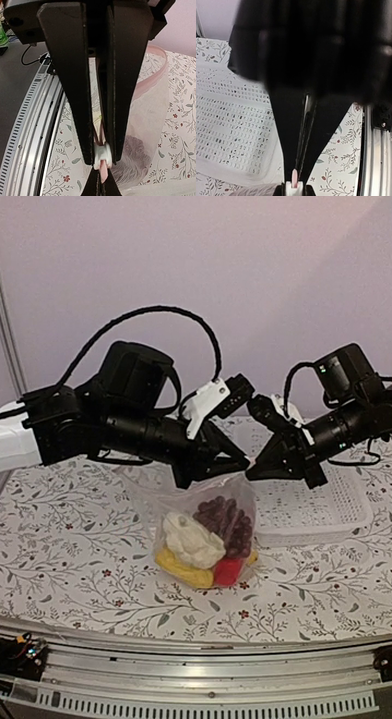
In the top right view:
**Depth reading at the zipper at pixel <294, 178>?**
About 3.7 inches.

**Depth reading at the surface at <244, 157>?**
About 15.8 inches.

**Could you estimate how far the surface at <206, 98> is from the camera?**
About 19.5 inches.

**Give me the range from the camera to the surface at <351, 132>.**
About 18.0 inches.

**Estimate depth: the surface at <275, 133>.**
About 17.5 inches.

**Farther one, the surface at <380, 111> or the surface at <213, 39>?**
The surface at <213, 39>.

